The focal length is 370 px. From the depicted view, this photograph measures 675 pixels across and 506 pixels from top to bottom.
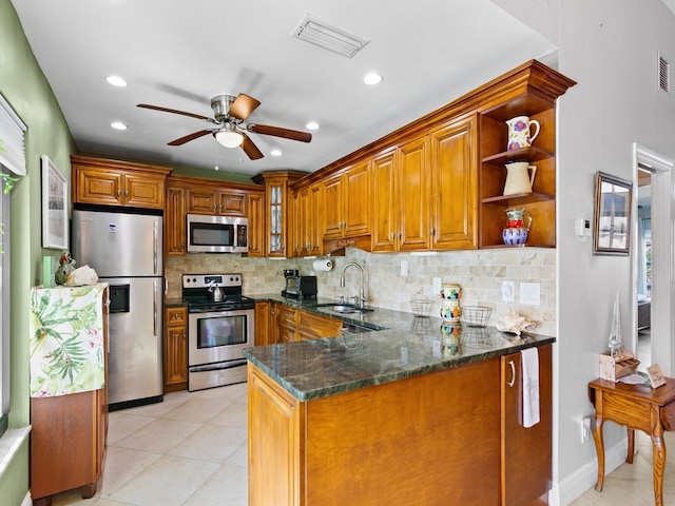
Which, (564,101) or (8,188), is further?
(564,101)

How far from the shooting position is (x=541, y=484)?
6.68 feet

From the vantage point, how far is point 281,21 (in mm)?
1898

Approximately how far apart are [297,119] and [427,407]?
8.38ft

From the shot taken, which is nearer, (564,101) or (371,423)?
(371,423)

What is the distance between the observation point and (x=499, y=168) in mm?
2322

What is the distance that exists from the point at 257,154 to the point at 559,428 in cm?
287

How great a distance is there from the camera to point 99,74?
7.93ft

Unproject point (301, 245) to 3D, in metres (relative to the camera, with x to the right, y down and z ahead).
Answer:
(-0.45, -0.10, 4.50)

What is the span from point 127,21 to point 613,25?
2.97 metres

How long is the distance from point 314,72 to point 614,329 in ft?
8.29

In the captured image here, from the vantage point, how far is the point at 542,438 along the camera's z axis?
2041mm

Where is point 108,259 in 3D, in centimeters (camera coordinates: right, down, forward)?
(-217, 6, 348)

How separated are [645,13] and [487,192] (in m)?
1.99

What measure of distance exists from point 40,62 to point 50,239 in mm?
1102

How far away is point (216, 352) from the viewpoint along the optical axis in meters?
4.14

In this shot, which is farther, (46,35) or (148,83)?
(148,83)

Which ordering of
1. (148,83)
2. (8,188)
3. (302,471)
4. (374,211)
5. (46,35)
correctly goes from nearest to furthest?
1. (302,471)
2. (8,188)
3. (46,35)
4. (148,83)
5. (374,211)

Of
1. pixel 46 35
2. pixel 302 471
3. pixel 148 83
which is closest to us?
pixel 302 471

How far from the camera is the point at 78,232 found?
3.38m

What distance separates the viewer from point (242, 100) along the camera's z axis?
7.47 feet

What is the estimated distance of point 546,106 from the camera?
211 cm

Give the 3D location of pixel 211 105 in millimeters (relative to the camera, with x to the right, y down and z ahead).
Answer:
(-959, -1120, 2801)
